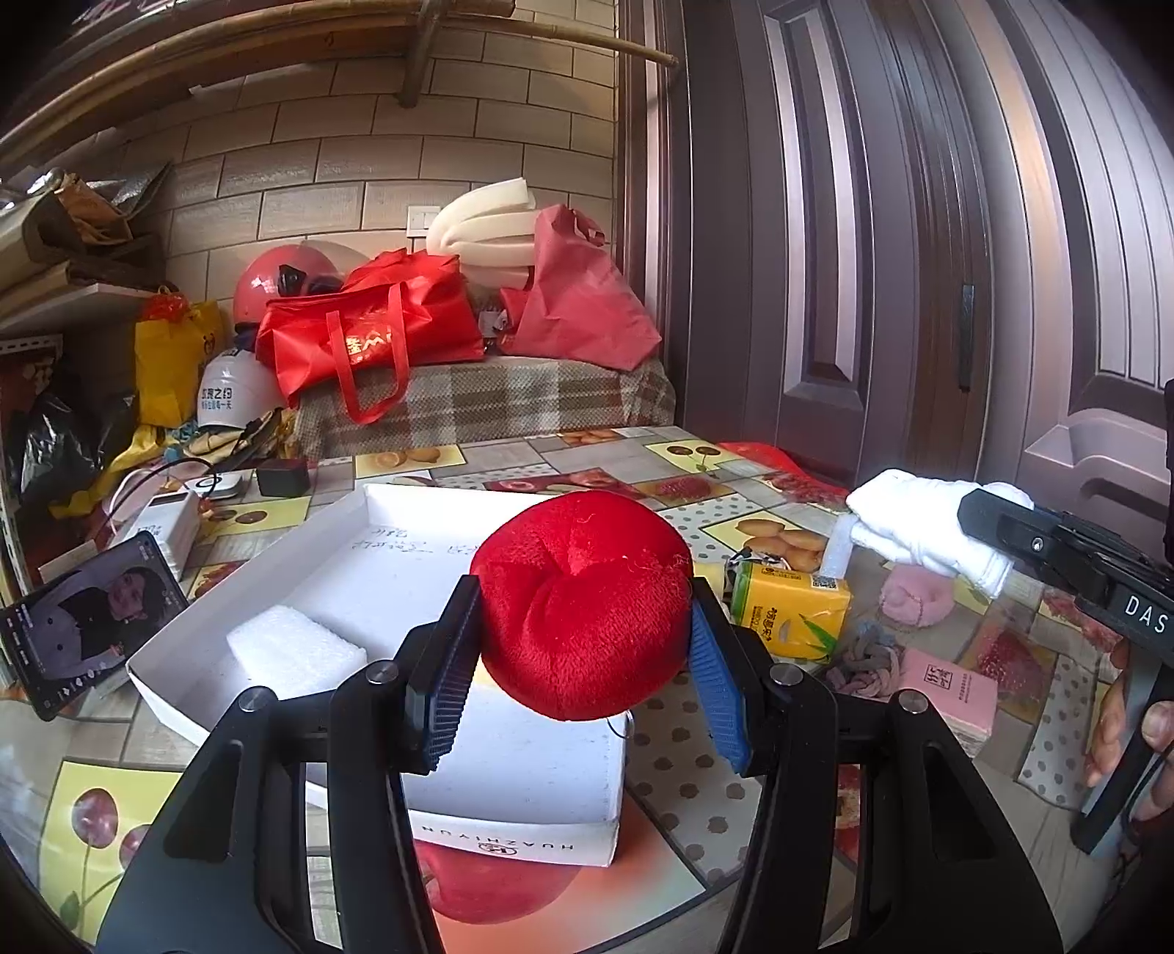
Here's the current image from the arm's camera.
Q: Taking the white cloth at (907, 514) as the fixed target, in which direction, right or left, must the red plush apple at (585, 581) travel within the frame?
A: right
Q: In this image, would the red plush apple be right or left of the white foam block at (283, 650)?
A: right
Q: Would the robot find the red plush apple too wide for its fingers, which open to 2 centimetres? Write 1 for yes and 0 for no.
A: 1
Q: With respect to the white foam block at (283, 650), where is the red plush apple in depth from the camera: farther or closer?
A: closer
